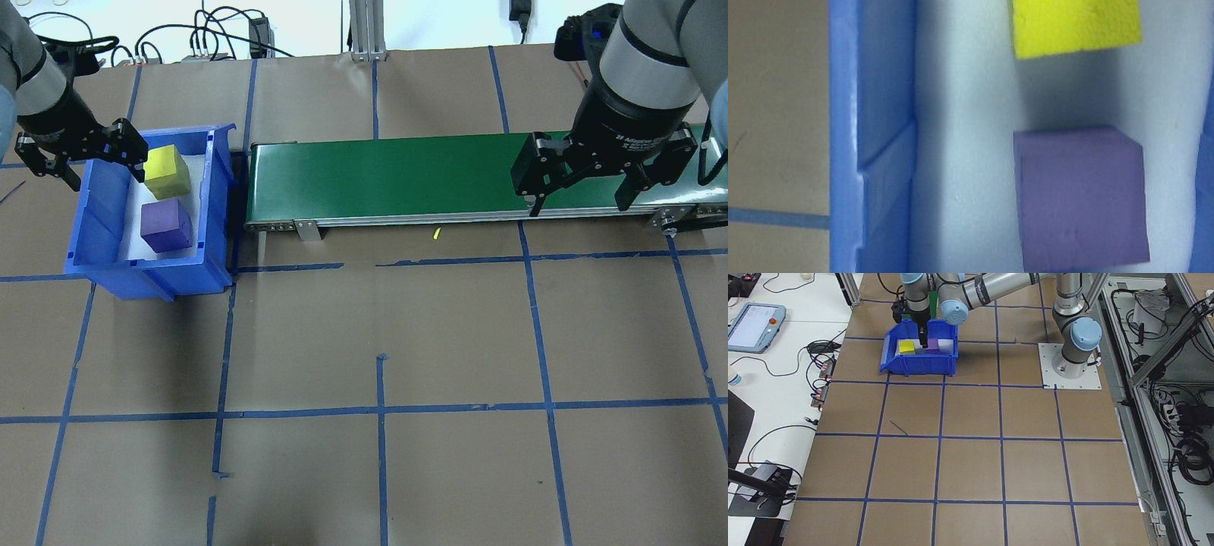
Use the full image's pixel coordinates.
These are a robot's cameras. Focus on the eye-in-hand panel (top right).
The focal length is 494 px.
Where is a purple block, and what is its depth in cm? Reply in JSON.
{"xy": [1082, 198], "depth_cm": 23.5}
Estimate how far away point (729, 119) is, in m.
0.325
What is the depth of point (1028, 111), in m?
0.286
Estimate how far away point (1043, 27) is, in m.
0.221
